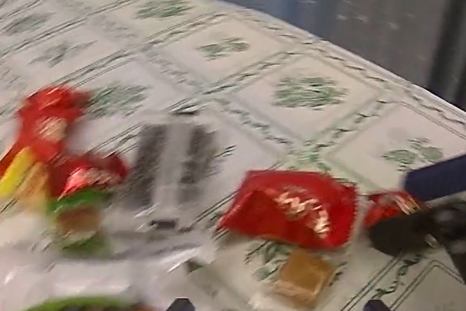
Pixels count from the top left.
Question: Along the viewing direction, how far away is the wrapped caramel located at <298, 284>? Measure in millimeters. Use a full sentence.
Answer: The distance between the lens and the wrapped caramel located at <298, 284> is 210 mm.

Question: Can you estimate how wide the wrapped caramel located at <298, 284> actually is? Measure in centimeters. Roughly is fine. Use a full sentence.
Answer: The wrapped caramel located at <298, 284> measures 2 cm across.

